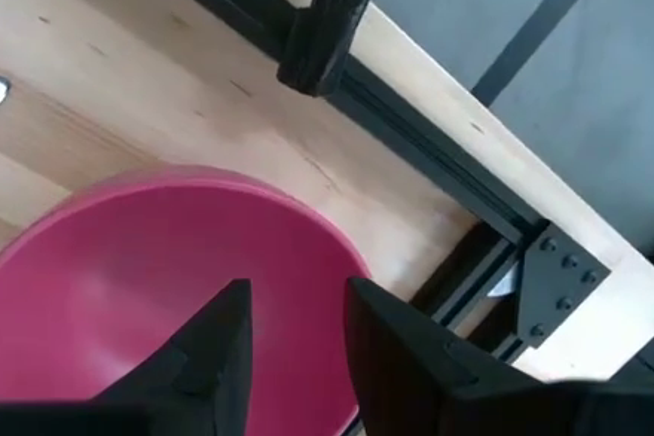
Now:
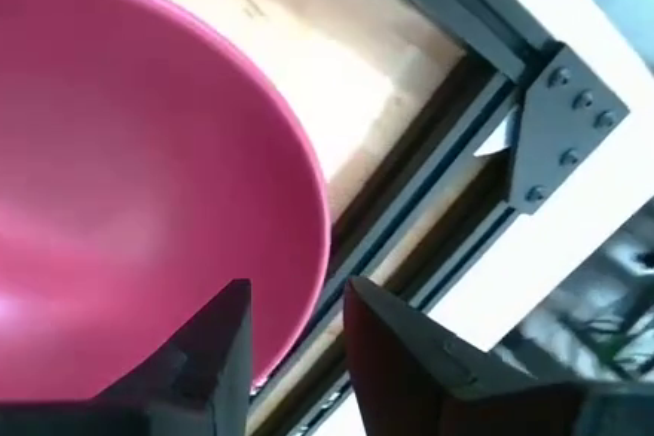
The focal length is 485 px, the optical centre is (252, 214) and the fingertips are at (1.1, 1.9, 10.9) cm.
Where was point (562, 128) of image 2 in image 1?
[555, 281]
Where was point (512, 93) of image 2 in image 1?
[514, 252]
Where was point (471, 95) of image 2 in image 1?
[484, 252]
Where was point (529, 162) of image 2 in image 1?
[531, 305]
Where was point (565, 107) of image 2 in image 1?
[556, 265]
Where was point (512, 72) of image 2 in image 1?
[512, 238]
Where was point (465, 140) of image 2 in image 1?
[480, 284]
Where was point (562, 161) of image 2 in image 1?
[558, 306]
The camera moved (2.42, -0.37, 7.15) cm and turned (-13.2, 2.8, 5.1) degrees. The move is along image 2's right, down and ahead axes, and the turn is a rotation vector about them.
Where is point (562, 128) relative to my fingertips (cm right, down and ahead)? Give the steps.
In image 1: (555, 281)
Lens distortion: small
With the camera's turn undone = (555, 281) rotated by (13.2, -2.8, -5.1) degrees = (523, 143)
Parallax in x = 523 - 562 = -39 px
Pixels from centre = 523 - 252 = 271 px
Depth = (focal length × move right - pixels from centre × move ahead) / parallax = (485 × 2.42 - 271 × 7.15) / (-39) = (1173.7 - 1937.65) / (-39) = -763.95 / (-39) = 19.6 cm
Right of the camera ≈ 12.7 cm
Down from the camera ≈ -3.5 cm
From the fingertips = (right, down, depth) - fingertips = (12.7, -3.5, 19.6) - (1.1, 1.9, 10.9) = (11.6, -5.4, 8.7) cm
If I closed now, would that point be between the fingertips? no
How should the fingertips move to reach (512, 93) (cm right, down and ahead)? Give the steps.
In image 1: (514, 252)
Lens distortion: small
With the camera's turn undone = (514, 252) rotated by (13.2, -2.8, -5.1) degrees = (485, 118)
Parallax in x = 485 - 512 = -27 px
Pixels from centre = 485 - 252 = 233 px
Depth = (focal length × move right - pixels from centre × move ahead) / parallax = (485 × 2.42 - 233 × 7.15) / (-27) = (1173.7 - 1665.95) / (-27) = -492.25 / (-27) = 18.2 cm
Right of the camera = (x - centre x) × depth / focal length = (512 - 252) × 18.2 / 485 = 9.8 cm
Down from the camera = (y - centre y) × depth / focal length = (93 - 214) × 18.2 / 485 = -4.5 cm
From the fingertips = (right, down, depth) - fingertips = (9.8, -4.5, 18.2) - (1.1, 1.9, 10.9) = (8.7, -6.4, 7.3) cm
If I closed now, would that point be between the fingertips? no
